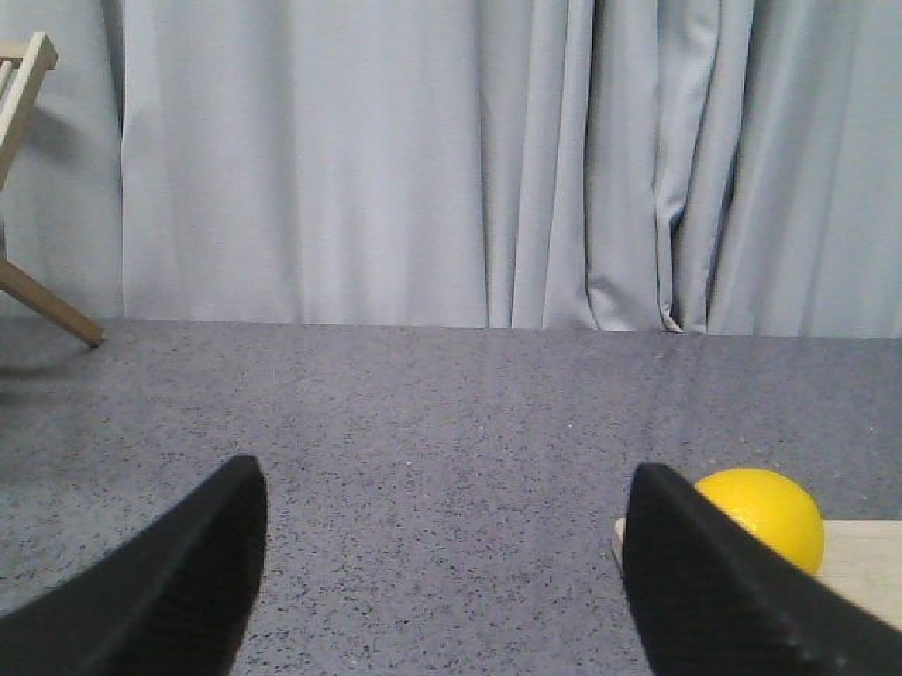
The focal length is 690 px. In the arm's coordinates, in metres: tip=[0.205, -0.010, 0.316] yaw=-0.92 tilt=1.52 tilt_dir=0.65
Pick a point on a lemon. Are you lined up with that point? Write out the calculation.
Lemon: pixel (767, 513)
Spot straight below the gripper: below the picture
Error right in the picture ~ 0.159 m
Error up in the picture ~ 0.177 m
Picture right, in the arm's axes = (cos(yaw), sin(yaw)) = (cos(-0.92), sin(-0.92)) = (0.606, -0.796)
Picture up, in the arm's axes = (-sin(yaw), cos(yaw)) = (0.796, 0.606)
Move = error right * picture right + error up * picture up = 0.159 * (0.606, -0.796) + 0.177 * (0.796, 0.606) = (0.237, -0.019) m
New position = tip + move = (0.205, -0.010) + (0.237, -0.019) = (0.442, -0.029) m
Distance to move = sqrt(0.237**2 + (-0.019)**2) = 0.238 m
Lined up (within 0.02 m)? 0.238 >= 0.02, so no
